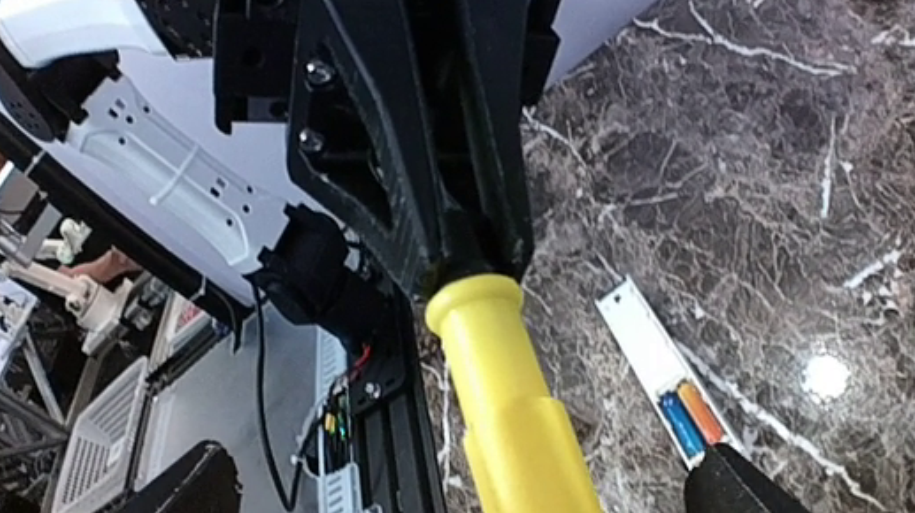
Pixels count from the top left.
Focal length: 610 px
the orange battery seen at column 689, row 395 sideways distance from gripper = 12 cm to the right
distance, fingertips to the blue battery seen at column 685, row 430 = 25 cm
the orange battery seen at column 689, row 395 forward distance from tips along the gripper's pointing direction = 16 cm
